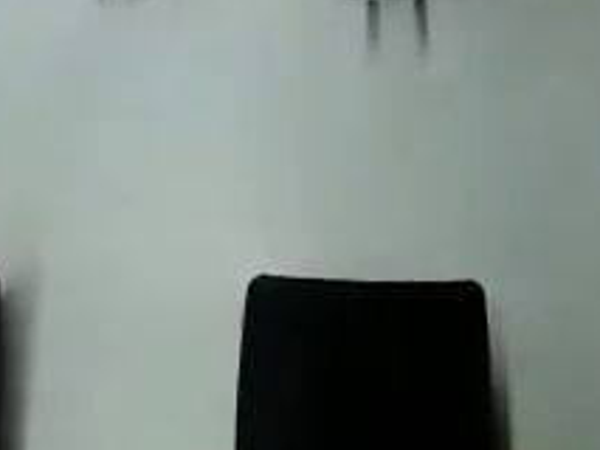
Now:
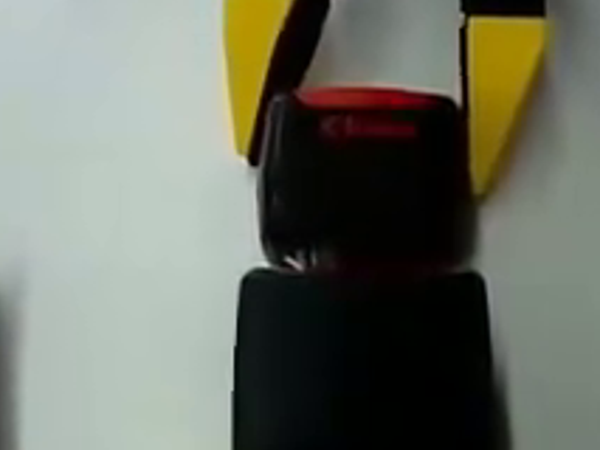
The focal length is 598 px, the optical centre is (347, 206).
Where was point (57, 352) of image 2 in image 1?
[68, 353]
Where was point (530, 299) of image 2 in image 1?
[541, 311]
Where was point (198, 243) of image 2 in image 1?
[208, 250]
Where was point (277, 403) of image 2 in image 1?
[281, 406]
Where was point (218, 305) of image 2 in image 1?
[225, 310]
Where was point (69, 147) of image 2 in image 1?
[86, 152]
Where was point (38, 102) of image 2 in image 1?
[57, 108]
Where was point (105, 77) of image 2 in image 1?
[124, 85]
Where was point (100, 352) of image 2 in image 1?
[110, 354]
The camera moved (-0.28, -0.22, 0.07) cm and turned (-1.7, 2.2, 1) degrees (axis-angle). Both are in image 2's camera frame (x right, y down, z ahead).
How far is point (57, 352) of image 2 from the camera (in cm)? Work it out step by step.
Match in image 1: (68, 353)
Lens distortion: too large to triangulate
Depth by eye ≈ 13.2 cm
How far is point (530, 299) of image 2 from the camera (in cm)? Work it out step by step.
Match in image 1: (541, 311)
Lens distortion: too large to triangulate
Depth by eye ≈ 14.4 cm
